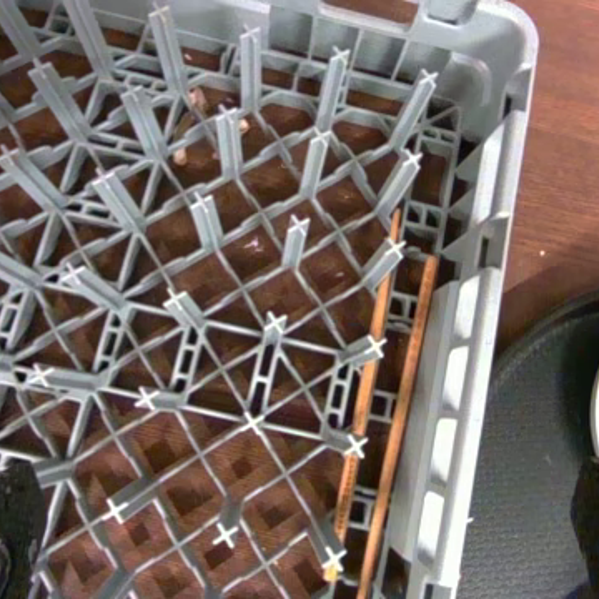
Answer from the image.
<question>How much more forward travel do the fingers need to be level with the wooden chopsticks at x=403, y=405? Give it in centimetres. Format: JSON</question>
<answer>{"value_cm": 21.1}</answer>
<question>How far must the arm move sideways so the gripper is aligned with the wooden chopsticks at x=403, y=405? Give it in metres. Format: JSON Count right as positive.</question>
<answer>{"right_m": 0.059}</answer>
